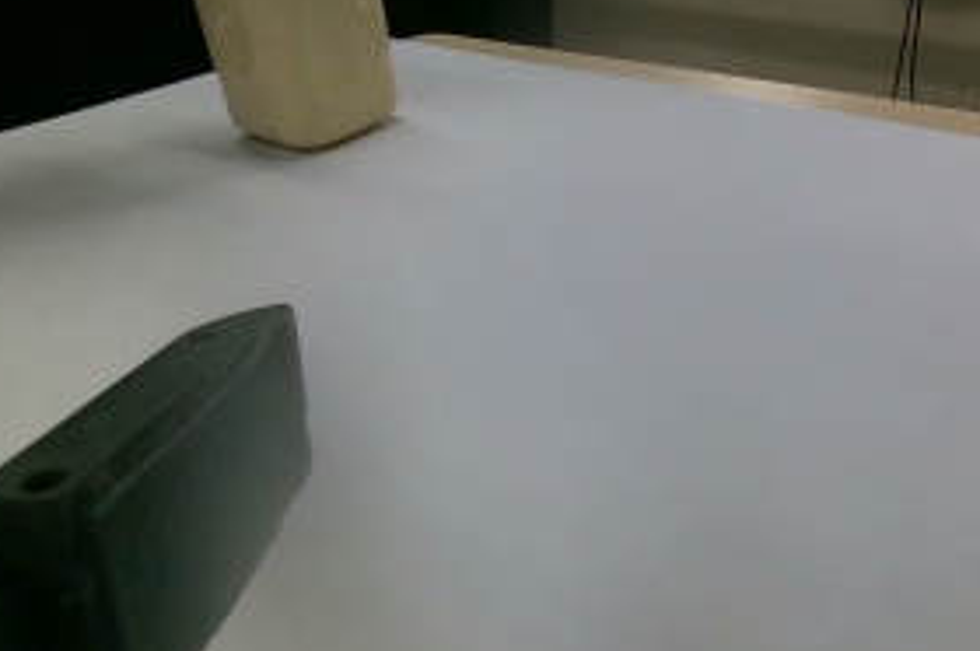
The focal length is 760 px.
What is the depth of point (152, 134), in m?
0.480
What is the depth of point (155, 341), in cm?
28.2
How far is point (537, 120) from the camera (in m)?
0.465
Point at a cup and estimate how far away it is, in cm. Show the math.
Location: (292, 33)
Edges: (212, 57), (383, 17)
Span in the image = √((383 − 212)² + (57 − 17)²) = 176 px
True span ≈ 9.8 cm
Distance from the camera = focal length × true span ÷ span in the image = 760 × 9.8 ÷ 176 = 42.3 cm
